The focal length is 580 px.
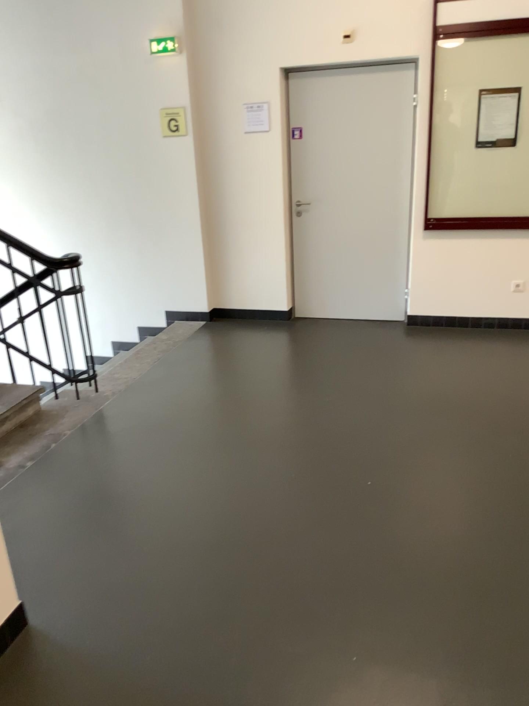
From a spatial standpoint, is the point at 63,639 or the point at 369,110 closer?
the point at 63,639

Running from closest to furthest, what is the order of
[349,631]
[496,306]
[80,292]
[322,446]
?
[349,631]
[322,446]
[80,292]
[496,306]

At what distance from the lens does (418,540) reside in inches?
91.4

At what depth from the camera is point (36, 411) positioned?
353 cm

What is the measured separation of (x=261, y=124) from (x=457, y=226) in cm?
175

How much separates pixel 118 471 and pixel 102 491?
0.18 meters

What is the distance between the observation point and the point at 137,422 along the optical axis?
3465 millimetres

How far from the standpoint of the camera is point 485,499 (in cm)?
256

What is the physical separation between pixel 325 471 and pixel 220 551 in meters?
0.73

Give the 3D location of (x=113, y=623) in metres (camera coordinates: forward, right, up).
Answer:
(2.00, -0.51, -0.95)

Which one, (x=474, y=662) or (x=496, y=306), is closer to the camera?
(x=474, y=662)

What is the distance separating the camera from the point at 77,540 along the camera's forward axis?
2.42 metres

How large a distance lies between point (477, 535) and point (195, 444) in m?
1.50

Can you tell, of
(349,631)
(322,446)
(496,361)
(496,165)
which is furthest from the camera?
(496,165)

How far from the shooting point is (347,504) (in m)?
2.58

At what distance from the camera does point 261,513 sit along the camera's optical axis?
8.37 ft

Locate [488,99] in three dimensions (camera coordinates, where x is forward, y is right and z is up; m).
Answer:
(4.17, 1.60, 1.76)

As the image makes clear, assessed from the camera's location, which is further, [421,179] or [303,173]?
[303,173]

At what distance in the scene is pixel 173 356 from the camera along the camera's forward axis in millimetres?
4484

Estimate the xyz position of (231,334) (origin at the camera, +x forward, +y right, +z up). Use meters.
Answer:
(4.91, -0.27, 0.10)

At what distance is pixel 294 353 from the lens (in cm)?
440

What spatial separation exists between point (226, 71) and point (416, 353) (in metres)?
2.79

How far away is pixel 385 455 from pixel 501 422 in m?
0.74
